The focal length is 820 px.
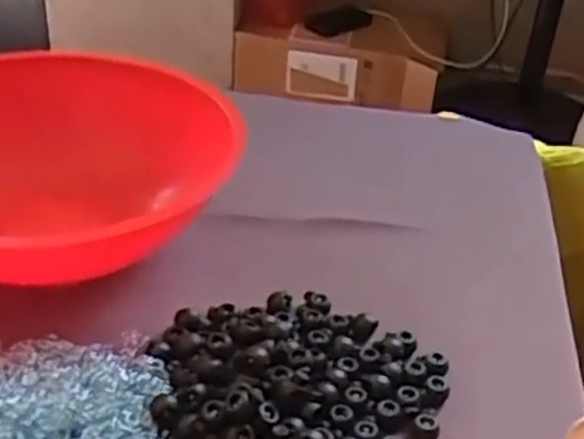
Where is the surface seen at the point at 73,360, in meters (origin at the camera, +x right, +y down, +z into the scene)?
(-0.119, 0.077, 0.455)

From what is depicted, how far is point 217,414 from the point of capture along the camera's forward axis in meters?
0.415

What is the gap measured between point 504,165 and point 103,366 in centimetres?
51.5

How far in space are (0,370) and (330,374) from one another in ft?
0.582

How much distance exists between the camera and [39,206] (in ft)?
1.849

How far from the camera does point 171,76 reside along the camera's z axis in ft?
2.013

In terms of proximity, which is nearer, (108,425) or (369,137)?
(108,425)

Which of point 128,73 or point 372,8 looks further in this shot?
point 372,8

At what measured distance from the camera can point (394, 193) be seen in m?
0.875

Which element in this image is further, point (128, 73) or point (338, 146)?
point (338, 146)

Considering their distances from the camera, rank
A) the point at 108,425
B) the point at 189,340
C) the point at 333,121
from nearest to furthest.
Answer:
the point at 108,425 < the point at 189,340 < the point at 333,121

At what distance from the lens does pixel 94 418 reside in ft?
1.350

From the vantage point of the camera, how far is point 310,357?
460 millimetres

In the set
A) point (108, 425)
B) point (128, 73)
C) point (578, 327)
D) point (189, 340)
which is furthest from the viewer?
point (578, 327)

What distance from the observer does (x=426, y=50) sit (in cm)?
183.6

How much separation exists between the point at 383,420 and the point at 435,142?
439mm

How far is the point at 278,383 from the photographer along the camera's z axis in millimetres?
438

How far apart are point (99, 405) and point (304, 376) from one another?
106mm

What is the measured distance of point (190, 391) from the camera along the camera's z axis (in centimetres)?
43.6

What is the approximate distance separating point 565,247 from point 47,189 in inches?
22.17

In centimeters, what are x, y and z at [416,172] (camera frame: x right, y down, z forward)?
(13.0, -4.8, 84.8)

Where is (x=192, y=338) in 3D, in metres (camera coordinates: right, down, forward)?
(-0.056, 0.068, 0.469)

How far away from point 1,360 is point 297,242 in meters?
0.239
